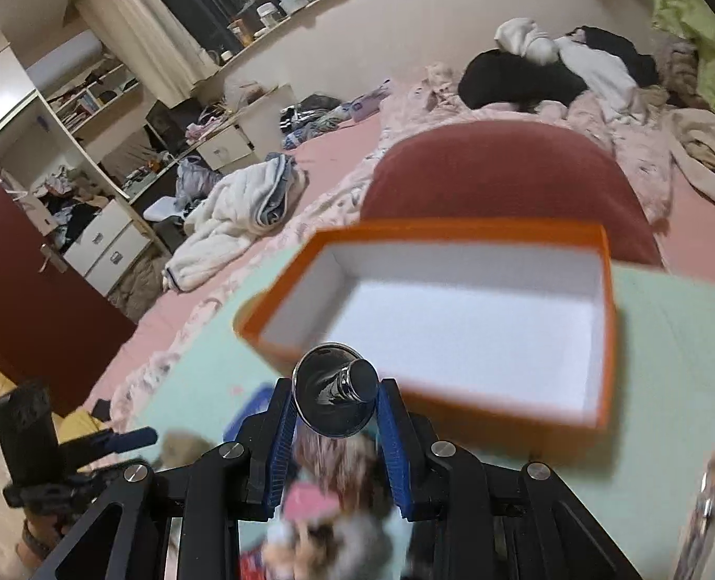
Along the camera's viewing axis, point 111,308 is 1.36 m out.
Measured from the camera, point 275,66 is 1.30 m away.
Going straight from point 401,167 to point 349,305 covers 0.17 m.
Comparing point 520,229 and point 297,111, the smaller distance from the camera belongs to point 520,229.
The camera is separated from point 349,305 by 0.31 m.
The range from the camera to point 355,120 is 1.25 m.
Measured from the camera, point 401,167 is 0.34 m away.
